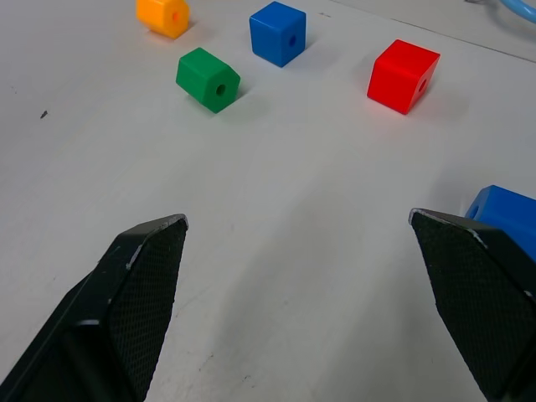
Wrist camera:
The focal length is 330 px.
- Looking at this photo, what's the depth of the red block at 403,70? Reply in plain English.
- Along the camera's viewing axis, the red block at 403,70 is 0.188 meters out.
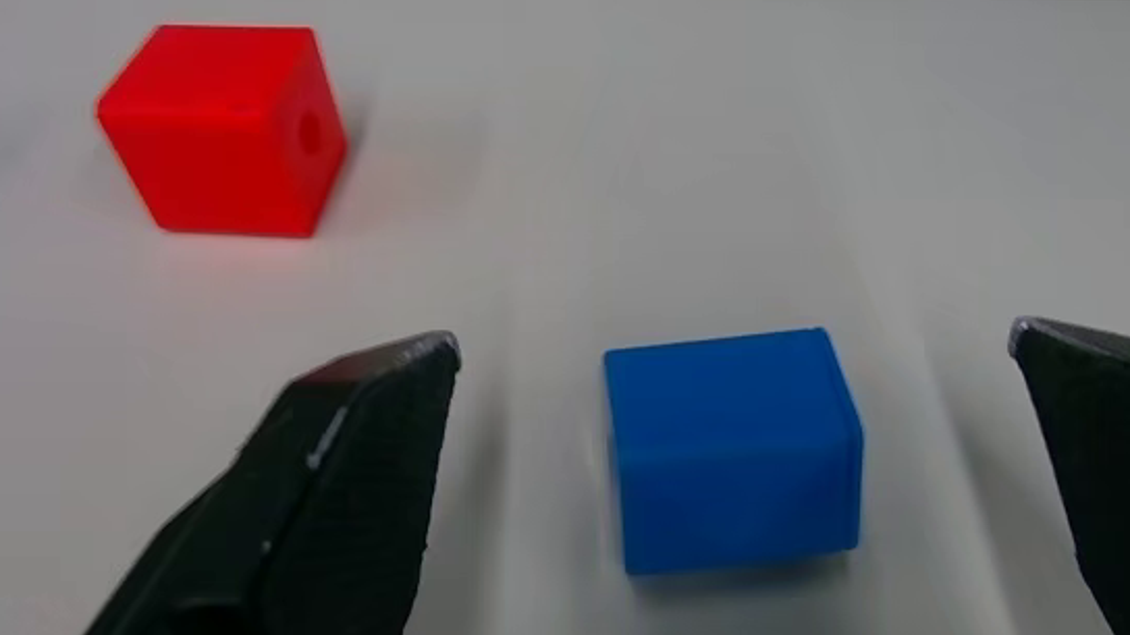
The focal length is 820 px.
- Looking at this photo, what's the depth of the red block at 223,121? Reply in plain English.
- Along the camera's viewing axis, the red block at 223,121 is 0.135 meters out.
